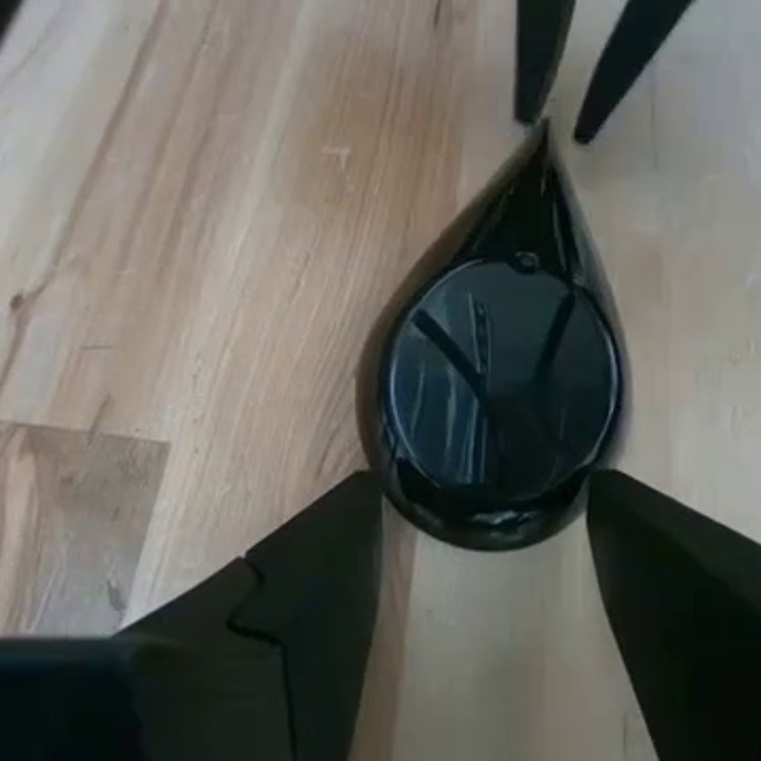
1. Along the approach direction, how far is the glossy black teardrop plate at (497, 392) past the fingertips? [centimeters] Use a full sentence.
Depth-wise, along the approach, the glossy black teardrop plate at (497, 392) lies in front of the fingers by 1.0 centimeters.
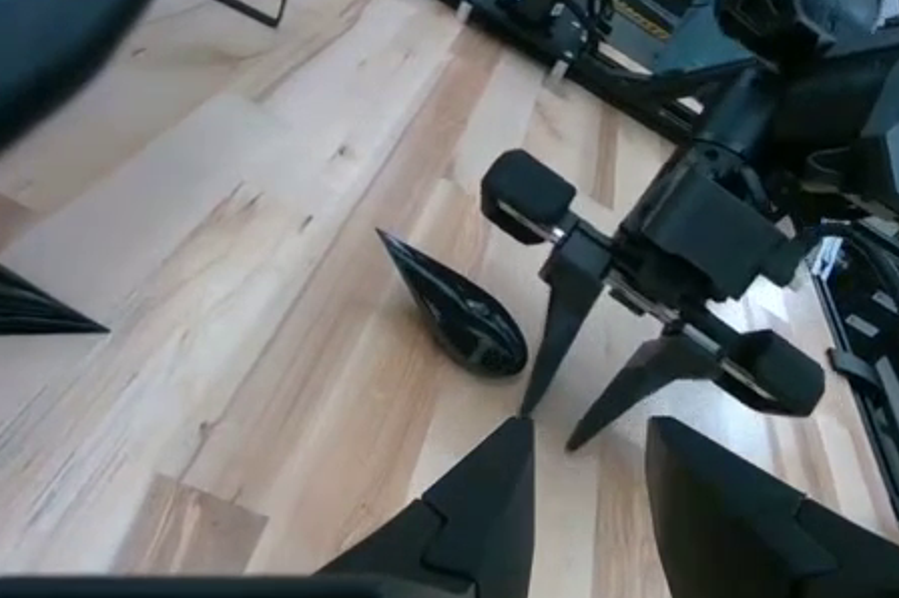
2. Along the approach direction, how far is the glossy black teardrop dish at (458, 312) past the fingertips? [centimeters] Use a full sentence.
Depth-wise, along the approach, the glossy black teardrop dish at (458, 312) lies in front of the fingers by 20.7 centimeters.
